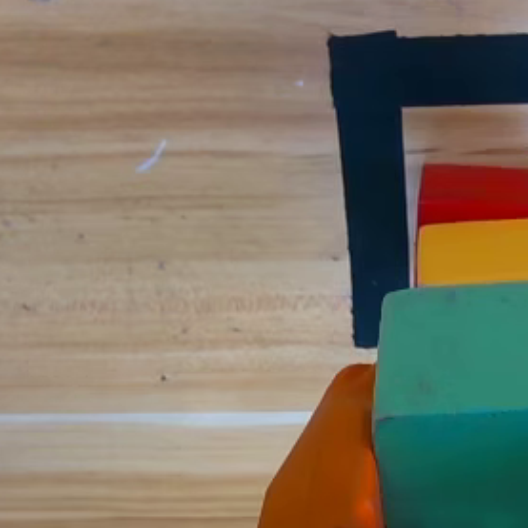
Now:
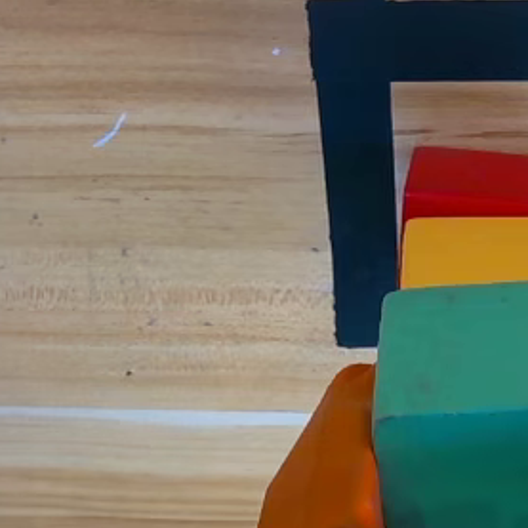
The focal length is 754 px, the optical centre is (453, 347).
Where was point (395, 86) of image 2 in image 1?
[406, 111]
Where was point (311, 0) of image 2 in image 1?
[332, 38]
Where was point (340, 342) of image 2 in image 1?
[357, 343]
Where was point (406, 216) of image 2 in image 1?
[419, 224]
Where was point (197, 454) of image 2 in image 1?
[225, 453]
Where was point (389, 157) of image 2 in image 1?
[401, 174]
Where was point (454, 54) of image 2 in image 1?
[457, 82]
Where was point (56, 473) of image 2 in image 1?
[92, 476]
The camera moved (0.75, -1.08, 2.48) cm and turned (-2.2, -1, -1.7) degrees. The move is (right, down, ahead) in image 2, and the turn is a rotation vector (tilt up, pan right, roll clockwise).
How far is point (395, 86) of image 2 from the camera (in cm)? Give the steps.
In image 1: (406, 111)
Lens distortion: small
With the camera's turn undone = (406, 111) rotated by (2.2, 1, 1.7) degrees = (426, 78)
Shift in x = 426 - 395 = 31 px
Pixels from centre = 426 - 453 = -27 px
Depth = (focal length * move right - pixels from centre * move ahead) / shift = (754 * 0.75 - (-27) * 2.48) / 31 = (565.5 - (-66.96)) / 31 = 632.46 / 31 = 20.4 cm
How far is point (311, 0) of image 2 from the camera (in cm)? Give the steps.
In image 1: (332, 38)
Lens distortion: small
With the camera's turn undone = (332, 38) rotated by (2.2, 1, 1.7) degrees = (353, 1)
Shift in x = 353 - 311 = 42 px
Pixels from centre = 353 - 453 = -100 px
Depth = (focal length * move right - pixels from centre * move ahead) / shift = (754 * 0.75 - (-100) * 2.48) / 42 = (565.5 - (-248)) / 42 = 813.5 / 42 = 19.4 cm
